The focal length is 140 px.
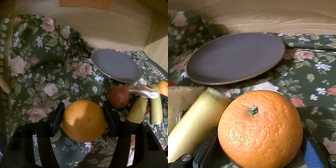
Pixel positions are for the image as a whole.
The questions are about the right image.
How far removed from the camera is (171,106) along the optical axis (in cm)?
13.4

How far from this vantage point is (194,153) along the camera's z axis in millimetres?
76

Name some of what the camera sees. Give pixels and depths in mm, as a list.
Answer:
- purple plate (236, 58): 275 mm

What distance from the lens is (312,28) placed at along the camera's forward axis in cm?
32.2

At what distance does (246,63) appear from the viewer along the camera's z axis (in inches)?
9.90

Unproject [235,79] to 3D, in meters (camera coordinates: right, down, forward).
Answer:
(-0.024, -0.006, 0.205)

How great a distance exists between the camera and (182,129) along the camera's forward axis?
11.5cm

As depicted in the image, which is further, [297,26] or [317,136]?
[297,26]

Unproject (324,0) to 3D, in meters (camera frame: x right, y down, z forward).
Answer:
(0.171, -0.210, 0.262)

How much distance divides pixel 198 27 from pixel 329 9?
0.353m

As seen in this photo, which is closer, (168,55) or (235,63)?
(235,63)

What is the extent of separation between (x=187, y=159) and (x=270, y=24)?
35.5cm

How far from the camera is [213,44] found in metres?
0.321

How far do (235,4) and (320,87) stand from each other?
30.1cm

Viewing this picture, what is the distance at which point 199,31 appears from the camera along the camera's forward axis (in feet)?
1.166

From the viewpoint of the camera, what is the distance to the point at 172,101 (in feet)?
0.437

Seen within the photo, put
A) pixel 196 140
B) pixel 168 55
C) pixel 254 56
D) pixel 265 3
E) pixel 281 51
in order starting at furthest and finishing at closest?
1. pixel 168 55
2. pixel 265 3
3. pixel 254 56
4. pixel 281 51
5. pixel 196 140

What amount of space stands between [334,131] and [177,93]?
17.2 cm
